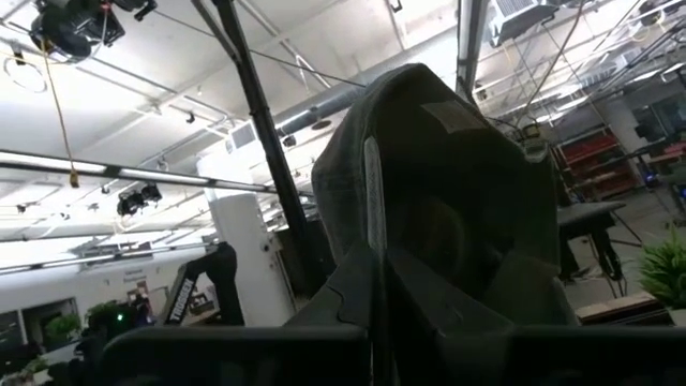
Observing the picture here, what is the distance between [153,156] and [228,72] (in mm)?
1486

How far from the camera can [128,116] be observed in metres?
3.25

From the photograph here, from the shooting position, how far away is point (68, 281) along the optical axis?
4.30 meters

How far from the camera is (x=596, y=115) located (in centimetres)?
425.9

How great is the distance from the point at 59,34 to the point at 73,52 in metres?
0.13

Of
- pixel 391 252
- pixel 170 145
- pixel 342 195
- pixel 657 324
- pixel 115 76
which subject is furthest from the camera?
pixel 170 145

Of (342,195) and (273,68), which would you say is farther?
(273,68)

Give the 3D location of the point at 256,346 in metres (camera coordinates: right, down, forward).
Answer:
(-0.009, 0.016, 0.035)

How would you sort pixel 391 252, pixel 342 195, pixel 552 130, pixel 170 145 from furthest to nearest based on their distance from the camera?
1. pixel 552 130
2. pixel 170 145
3. pixel 342 195
4. pixel 391 252

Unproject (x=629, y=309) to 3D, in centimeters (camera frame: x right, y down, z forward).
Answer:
(52.5, 21.1, 63.0)

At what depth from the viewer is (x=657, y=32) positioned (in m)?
4.10

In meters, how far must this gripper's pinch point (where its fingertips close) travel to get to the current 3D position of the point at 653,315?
0.72

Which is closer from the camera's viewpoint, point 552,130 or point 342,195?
point 342,195

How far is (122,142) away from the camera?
3.53 m

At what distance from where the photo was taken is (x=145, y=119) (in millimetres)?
3353

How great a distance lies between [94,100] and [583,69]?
17.747 ft

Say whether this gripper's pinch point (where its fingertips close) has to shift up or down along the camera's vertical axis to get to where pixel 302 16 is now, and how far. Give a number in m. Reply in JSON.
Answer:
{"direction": "up", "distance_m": 1.503}

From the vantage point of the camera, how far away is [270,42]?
3004 millimetres

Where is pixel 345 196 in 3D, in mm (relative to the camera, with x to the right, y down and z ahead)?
(1, 1, 120)

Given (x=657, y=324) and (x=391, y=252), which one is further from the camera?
(x=657, y=324)

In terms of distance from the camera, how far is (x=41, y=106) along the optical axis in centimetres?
275.1

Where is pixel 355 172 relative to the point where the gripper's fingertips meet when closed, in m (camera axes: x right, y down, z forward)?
(-0.007, -0.026, 0.006)

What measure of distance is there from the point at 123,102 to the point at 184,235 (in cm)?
245.5

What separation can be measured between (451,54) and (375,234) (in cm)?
397.1

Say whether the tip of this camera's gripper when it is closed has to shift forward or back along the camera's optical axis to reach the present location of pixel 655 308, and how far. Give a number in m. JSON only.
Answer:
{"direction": "forward", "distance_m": 0.492}

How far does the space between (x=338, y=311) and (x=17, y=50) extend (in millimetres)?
3236

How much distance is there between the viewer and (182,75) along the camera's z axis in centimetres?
306.2
